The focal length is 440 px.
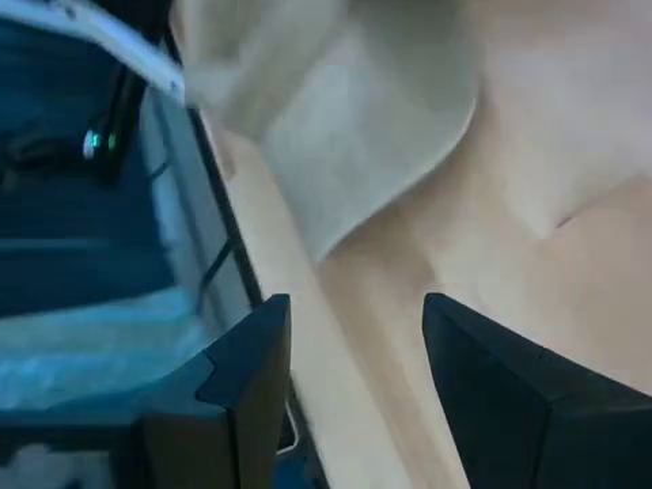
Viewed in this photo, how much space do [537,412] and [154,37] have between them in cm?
50.6

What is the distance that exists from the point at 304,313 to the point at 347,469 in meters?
0.095

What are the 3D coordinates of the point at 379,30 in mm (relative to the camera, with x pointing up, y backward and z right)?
(112, -231, 28)

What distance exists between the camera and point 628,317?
0.146m

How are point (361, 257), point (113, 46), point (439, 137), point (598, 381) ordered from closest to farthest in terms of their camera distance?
1. point (598, 381)
2. point (439, 137)
3. point (361, 257)
4. point (113, 46)

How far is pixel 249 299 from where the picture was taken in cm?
33.8

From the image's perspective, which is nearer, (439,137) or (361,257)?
(439,137)

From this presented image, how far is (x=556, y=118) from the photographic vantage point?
0.534 feet

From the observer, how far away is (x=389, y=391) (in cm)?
23.0

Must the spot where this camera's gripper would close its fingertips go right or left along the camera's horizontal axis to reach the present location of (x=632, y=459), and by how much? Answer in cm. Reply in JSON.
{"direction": "right", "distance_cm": 2.2}

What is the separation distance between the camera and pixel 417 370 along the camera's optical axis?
215 mm

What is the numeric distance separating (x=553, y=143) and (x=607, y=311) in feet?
0.207

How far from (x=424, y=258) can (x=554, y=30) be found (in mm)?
105

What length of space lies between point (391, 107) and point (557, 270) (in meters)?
0.113

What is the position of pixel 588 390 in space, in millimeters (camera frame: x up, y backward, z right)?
(-20, -61, 37)

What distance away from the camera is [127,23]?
442 millimetres

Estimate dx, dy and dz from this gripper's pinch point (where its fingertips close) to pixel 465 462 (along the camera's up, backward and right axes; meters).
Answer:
(-0.024, 0.023, 0.017)

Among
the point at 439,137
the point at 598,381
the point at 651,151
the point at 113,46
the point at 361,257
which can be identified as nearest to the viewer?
the point at 598,381

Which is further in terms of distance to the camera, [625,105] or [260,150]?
[260,150]

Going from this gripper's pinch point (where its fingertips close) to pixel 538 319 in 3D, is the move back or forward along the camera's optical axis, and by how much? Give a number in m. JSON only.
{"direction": "forward", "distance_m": 0.060}

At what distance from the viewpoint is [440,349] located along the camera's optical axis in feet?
0.310

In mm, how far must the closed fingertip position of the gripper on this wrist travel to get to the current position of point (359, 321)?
140

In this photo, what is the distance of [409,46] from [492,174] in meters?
0.080

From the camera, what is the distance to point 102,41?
42.5 cm

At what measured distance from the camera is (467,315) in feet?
0.298

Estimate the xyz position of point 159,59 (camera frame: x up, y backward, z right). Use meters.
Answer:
(0.180, -0.427, -0.162)
